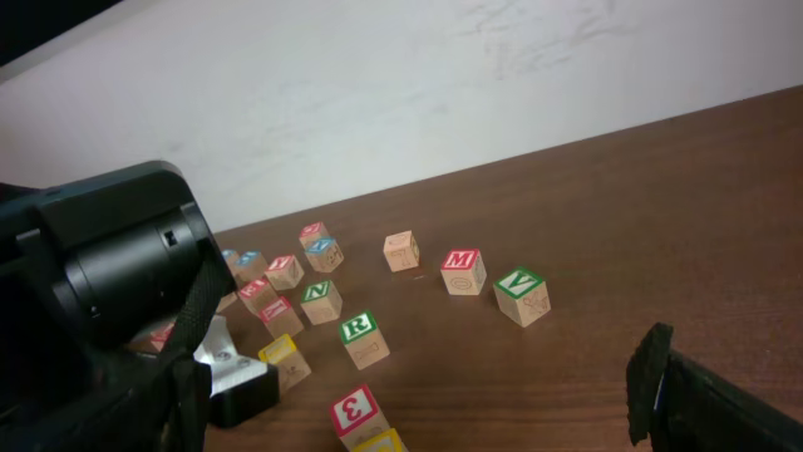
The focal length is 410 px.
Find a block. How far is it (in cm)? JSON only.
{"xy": [522, 296], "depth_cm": 30.8}
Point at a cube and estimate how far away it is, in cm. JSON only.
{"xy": [358, 418], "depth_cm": 26.6}
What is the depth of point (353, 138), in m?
0.627
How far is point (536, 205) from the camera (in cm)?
46.7
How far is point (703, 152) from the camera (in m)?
0.441
